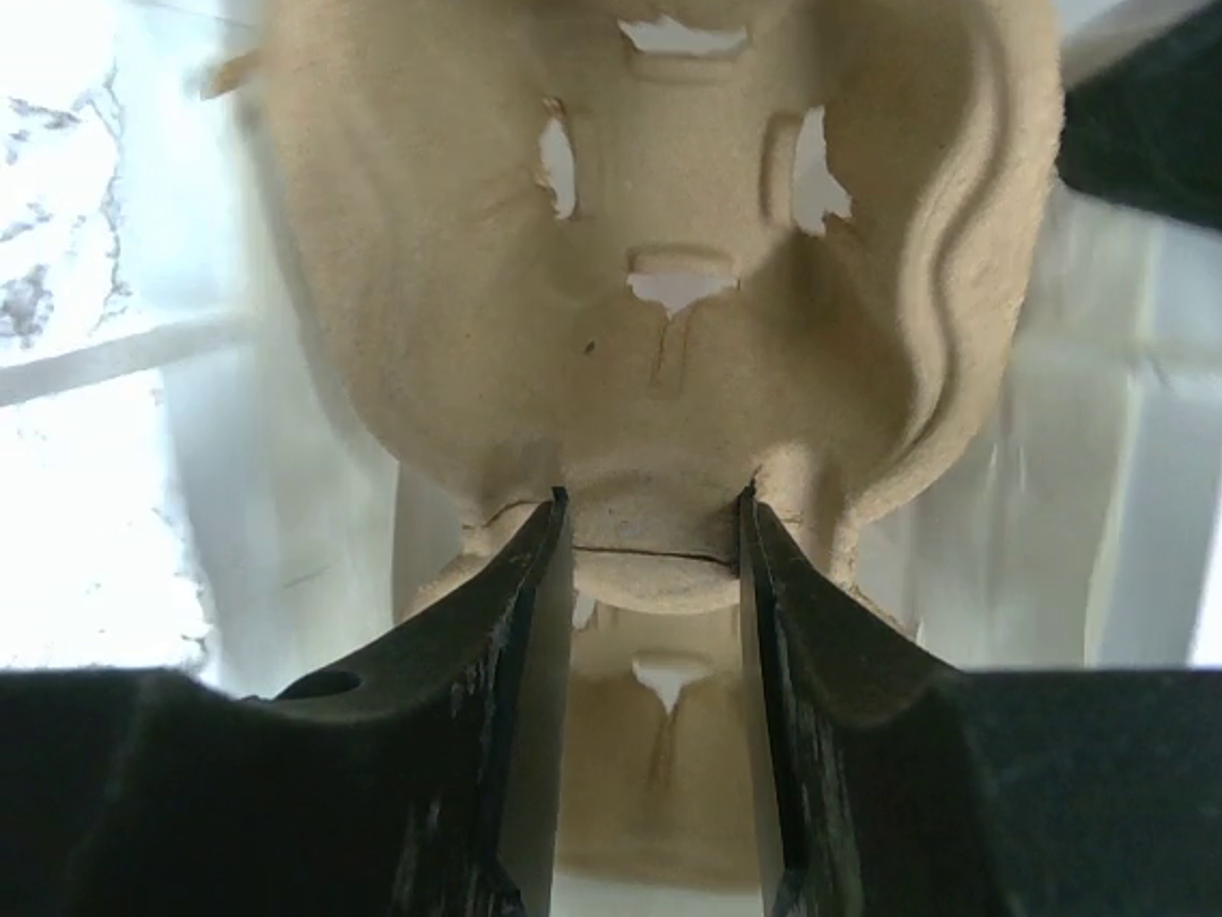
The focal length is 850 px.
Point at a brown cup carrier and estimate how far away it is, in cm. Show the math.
Position in the image: (457, 24)
Edge pixels: (347, 385), (997, 385)
Size in the image = 997 − 347 = 650 px
Actual size ≈ 9.9 cm
Depth = focal length × actual size ÷ size in the image = 850 × 9.9 ÷ 650 = 12.9 cm
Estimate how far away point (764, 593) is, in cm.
10.0
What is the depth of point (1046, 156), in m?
0.107
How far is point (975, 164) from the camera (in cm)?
10.9
